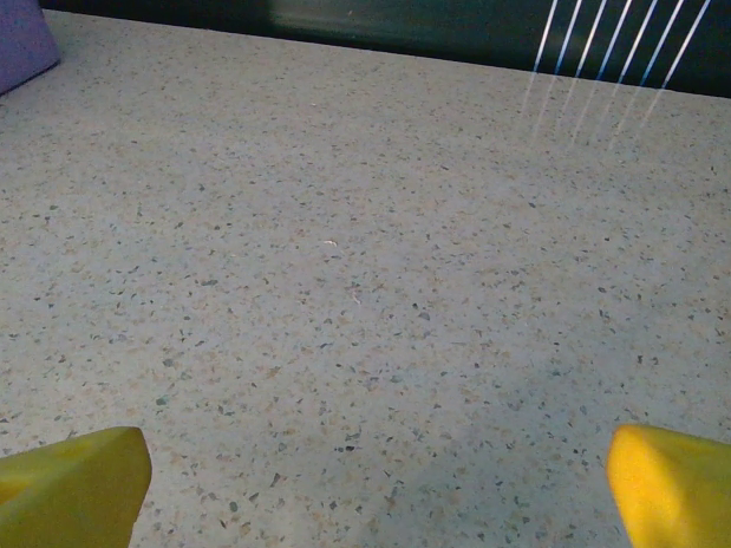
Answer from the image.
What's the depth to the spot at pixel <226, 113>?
~321 millimeters

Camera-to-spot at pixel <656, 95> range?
~368 millimeters

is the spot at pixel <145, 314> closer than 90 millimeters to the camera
no

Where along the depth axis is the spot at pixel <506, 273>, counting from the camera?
~229 millimeters

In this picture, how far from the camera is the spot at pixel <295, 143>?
~299 millimeters

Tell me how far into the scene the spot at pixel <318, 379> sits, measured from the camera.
~186 millimeters

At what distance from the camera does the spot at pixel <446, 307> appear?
~213 millimeters

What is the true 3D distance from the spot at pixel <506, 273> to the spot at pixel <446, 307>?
~39 millimeters

